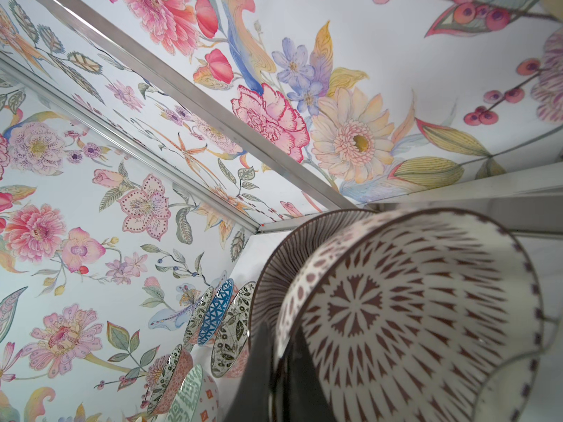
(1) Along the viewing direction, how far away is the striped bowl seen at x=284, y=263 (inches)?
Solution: 4.8 in
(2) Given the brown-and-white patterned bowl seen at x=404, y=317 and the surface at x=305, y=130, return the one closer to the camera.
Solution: the brown-and-white patterned bowl seen at x=404, y=317
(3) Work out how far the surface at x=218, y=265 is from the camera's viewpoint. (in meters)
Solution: 0.749 m
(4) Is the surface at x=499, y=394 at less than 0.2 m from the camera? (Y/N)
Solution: Y
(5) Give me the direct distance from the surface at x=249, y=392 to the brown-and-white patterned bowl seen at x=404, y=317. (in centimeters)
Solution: 10.1 cm
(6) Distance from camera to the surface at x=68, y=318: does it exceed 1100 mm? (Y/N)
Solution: N
